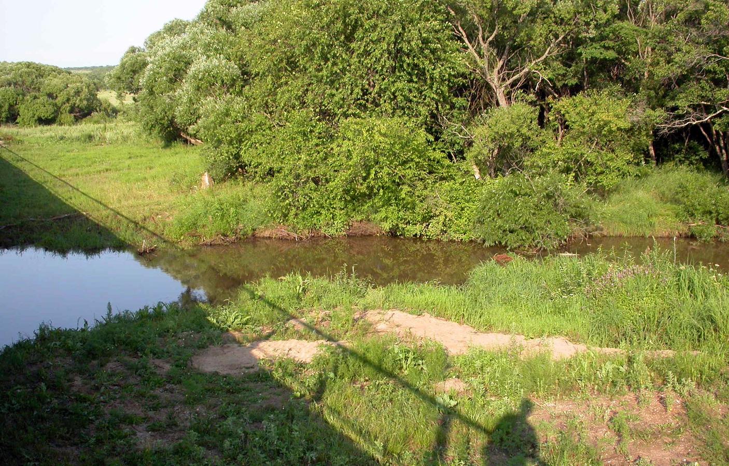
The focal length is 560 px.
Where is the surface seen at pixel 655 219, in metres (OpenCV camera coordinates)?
(8.70, -0.40, 16.83)

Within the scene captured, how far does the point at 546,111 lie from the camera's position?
22.1 meters

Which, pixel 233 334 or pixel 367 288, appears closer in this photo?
pixel 233 334

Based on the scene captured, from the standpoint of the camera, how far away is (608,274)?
9.52 meters

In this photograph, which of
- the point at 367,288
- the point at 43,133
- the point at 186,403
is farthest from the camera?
the point at 43,133

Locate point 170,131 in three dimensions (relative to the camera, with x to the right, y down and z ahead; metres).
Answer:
(-10.63, -5.57, 30.86)

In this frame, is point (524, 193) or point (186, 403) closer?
point (186, 403)

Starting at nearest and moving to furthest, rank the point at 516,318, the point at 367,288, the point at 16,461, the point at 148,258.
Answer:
the point at 16,461, the point at 516,318, the point at 367,288, the point at 148,258

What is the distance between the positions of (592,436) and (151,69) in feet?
83.4

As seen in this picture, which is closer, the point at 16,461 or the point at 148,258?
the point at 16,461

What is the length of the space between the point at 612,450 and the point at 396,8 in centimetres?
1437

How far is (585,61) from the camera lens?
20047 millimetres

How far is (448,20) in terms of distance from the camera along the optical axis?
754 inches

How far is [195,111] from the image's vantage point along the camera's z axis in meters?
22.2

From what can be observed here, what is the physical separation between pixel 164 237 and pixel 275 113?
5.42 m

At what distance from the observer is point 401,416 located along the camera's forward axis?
6.07 metres

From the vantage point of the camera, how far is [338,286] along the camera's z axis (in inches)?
434

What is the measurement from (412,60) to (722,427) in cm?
1350

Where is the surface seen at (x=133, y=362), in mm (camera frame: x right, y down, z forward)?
(-3082, 1726, 7500)

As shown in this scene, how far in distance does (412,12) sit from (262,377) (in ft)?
42.6

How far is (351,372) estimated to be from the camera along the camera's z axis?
7.21 metres

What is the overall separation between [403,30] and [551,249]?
7.68 metres

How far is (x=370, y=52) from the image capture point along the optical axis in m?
17.0
